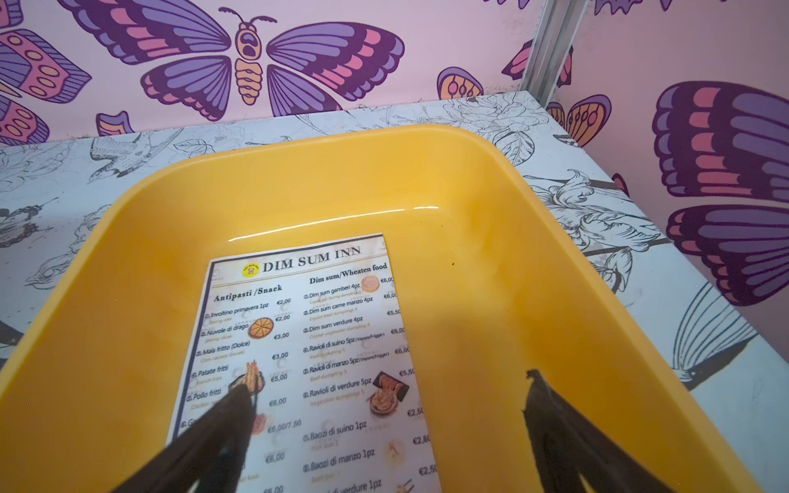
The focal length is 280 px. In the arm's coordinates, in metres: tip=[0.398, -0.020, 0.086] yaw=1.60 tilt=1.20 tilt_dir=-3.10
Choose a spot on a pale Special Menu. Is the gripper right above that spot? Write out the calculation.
Pale Special Menu: pixel (300, 332)
Going straight down, the gripper lands at: (393, 440)
Gap right in the image: about -0.061 m
Gap up in the image: about 0.056 m
Image right, in the arm's axes = (cos(yaw), sin(yaw)) = (cos(1.60), sin(1.60)) = (-0.029, 1.000)
Image up, in the arm's axes = (-sin(yaw), cos(yaw)) = (-1.000, -0.029)
Move = gap right * image right + gap up * image up = -0.061 * (-0.029, 1.000) + 0.056 * (-1.000, -0.029) = (-0.054, -0.063) m
Goal = tip + move = (0.398, -0.020) + (-0.054, -0.063) = (0.344, -0.083) m
Distance to move = sqrt((-0.054)^2 + (-0.063)^2) = 0.083 m
Lined up (within 0.02 m)? 0.083 >= 0.02, so no
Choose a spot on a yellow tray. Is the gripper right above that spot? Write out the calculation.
Yellow tray: pixel (508, 305)
Going straight down, the gripper lands at: (393, 440)
Gap right in the image: about 0.077 m
Gap up in the image: about 0.068 m
Image right, in the arm's axes = (cos(yaw), sin(yaw)) = (cos(1.60), sin(1.60)) = (-0.029, 1.000)
Image up, in the arm's axes = (-sin(yaw), cos(yaw)) = (-1.000, -0.029)
Move = gap right * image right + gap up * image up = 0.077 * (-0.029, 1.000) + 0.068 * (-1.000, -0.029) = (-0.070, 0.075) m
Goal = tip + move = (0.398, -0.020) + (-0.070, 0.075) = (0.328, 0.055) m
Distance to move = sqrt((-0.070)^2 + 0.075^2) = 0.103 m
Lined up (within 0.02 m)? 0.103 >= 0.02, so no
